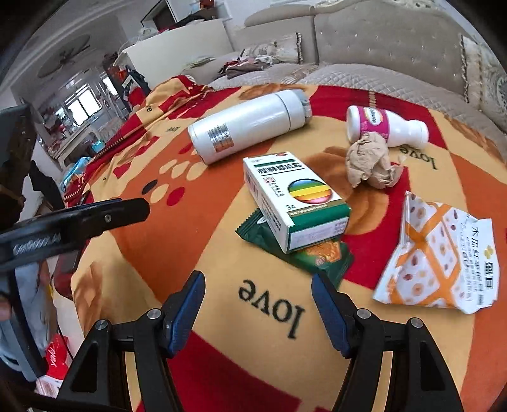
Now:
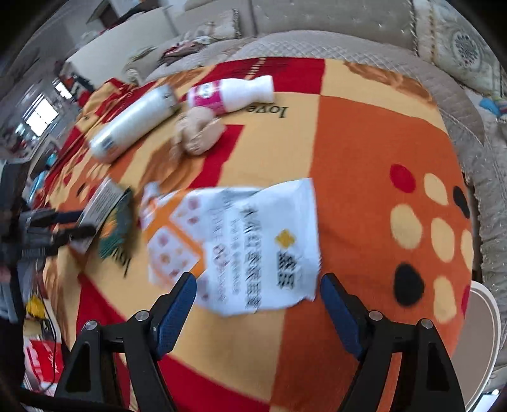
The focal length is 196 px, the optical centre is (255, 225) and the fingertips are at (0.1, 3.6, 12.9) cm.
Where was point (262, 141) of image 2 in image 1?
[431, 190]
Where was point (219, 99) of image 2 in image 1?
[387, 130]
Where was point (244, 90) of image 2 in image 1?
[406, 129]
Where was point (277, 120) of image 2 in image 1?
[431, 170]
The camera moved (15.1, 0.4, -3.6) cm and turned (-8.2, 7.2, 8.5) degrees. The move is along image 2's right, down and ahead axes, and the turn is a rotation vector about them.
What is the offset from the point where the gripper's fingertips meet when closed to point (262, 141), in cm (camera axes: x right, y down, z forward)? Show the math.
Same point in image 1: (431, 190)
Lens distortion: too large to triangulate
Depth ≈ 18.9 cm
Right of the camera ≈ 0.7 cm
Down from the camera ≈ -8.7 cm
Offset = (right, down, depth) - fingertips = (0.7, -8.7, 18.9) - (0.1, 3.6, 12.9) = (0.6, -12.3, 6.0) cm
If I closed now, would that point be between the fingertips? no
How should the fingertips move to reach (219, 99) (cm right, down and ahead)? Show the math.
Same point in image 1: (387, 130)
Lens distortion: too large to triangulate
Depth ≈ 19.8 cm
Right of the camera ≈ -4.4 cm
Down from the camera ≈ -15.2 cm
Offset = (right, down, depth) - fingertips = (-4.4, -15.2, 19.8) - (0.1, 3.6, 12.9) = (-4.5, -18.8, 6.9) cm
If I closed now, would that point be between the fingertips? no
